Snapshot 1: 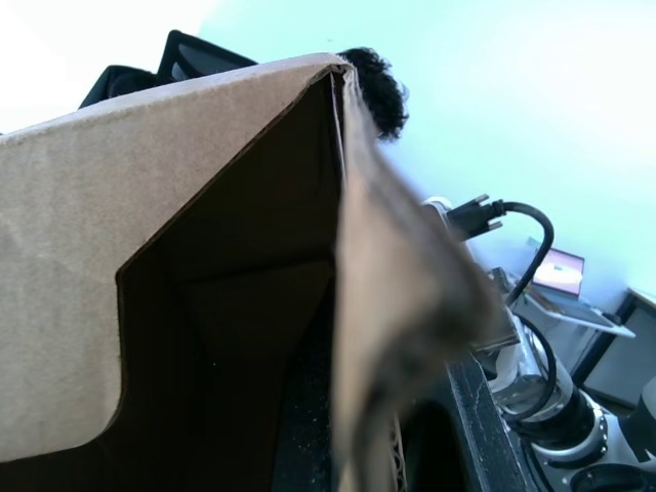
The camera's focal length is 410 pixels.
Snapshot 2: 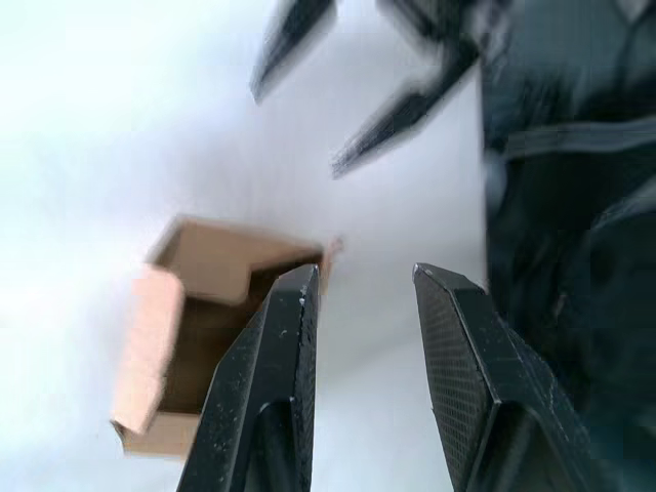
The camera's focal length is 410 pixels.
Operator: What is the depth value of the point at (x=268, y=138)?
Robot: 22.3cm
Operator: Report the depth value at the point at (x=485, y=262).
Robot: 27.6cm
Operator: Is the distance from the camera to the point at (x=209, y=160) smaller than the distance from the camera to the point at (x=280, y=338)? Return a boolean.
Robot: false
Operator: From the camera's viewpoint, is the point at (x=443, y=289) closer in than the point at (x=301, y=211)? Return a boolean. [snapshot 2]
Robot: true
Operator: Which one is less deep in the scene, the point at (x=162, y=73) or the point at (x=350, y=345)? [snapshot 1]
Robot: the point at (x=350, y=345)
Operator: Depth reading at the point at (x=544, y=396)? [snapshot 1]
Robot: 32.9cm
